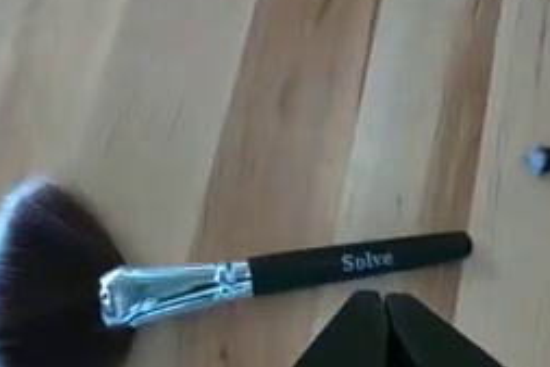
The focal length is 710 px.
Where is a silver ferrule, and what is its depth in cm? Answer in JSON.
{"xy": [146, 292], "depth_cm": 21.9}
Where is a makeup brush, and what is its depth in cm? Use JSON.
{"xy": [59, 302], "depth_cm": 21.3}
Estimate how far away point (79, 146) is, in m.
0.235
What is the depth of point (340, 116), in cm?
24.8
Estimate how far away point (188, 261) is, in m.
0.229
